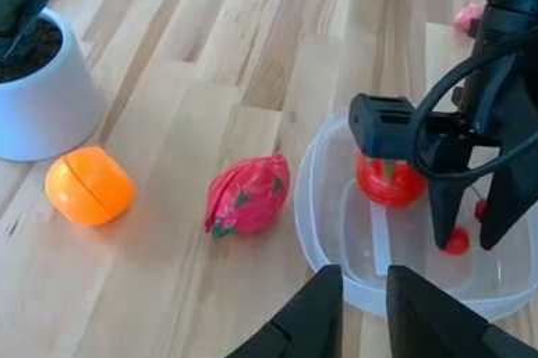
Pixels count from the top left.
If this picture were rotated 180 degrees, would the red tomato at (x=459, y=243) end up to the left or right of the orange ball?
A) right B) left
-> B
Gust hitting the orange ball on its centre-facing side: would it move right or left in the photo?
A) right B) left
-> B
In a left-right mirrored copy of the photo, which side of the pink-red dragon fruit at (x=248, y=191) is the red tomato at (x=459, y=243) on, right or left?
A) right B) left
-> B
